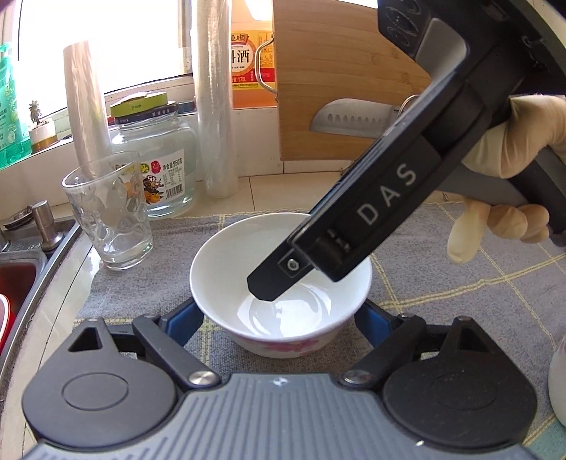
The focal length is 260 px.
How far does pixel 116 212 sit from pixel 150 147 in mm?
96

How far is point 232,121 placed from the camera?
12.27 inches

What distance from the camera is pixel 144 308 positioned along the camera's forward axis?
18.3cm

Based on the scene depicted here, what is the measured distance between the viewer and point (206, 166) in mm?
325

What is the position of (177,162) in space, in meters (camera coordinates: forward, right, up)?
(0.277, -0.118, 0.087)

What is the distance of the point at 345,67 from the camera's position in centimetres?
28.6

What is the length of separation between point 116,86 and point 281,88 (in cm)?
38.3

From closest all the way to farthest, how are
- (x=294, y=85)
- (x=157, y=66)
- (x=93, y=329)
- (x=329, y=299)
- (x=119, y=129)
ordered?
(x=93, y=329) < (x=329, y=299) < (x=119, y=129) < (x=294, y=85) < (x=157, y=66)

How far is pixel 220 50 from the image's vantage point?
0.246 meters

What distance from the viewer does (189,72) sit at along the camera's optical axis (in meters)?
0.409

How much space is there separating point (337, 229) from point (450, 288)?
19.5 cm

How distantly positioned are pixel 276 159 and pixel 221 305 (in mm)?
296

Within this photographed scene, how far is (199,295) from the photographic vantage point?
13.7 centimetres

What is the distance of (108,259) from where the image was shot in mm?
217

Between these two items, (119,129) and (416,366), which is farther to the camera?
(119,129)

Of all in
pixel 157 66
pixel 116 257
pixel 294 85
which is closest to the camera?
pixel 116 257

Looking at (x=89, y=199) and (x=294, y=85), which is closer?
(x=89, y=199)

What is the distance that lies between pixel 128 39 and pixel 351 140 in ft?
1.632

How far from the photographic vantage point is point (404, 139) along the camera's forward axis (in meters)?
0.062

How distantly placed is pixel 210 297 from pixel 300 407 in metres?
0.110

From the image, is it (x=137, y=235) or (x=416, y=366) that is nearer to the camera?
(x=416, y=366)

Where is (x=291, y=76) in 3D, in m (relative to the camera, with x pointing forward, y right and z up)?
(0.280, 0.014, 0.199)

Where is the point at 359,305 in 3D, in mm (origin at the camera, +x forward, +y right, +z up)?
(123, 40, -33)
